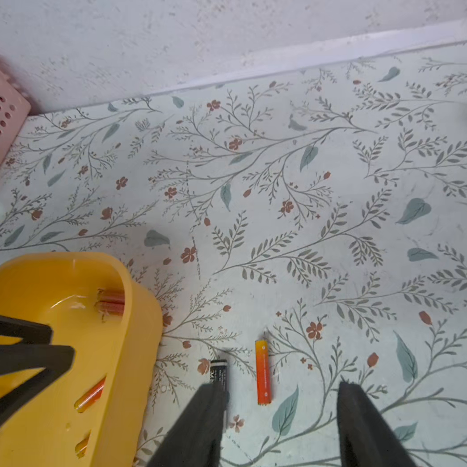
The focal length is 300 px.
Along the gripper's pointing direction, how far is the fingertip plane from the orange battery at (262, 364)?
In the gripper's forward direction, the gap from the tips to the orange battery at (262, 364) measures 10.4 centimeters.

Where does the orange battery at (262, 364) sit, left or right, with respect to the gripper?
Relative to the gripper, the orange battery at (262, 364) is on the left.

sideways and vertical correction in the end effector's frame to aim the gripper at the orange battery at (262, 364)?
In the tool frame, pointing the fingers straight at the orange battery at (262, 364) calls for a shift of 1.4 centimeters to the left and 10.3 centimeters down.

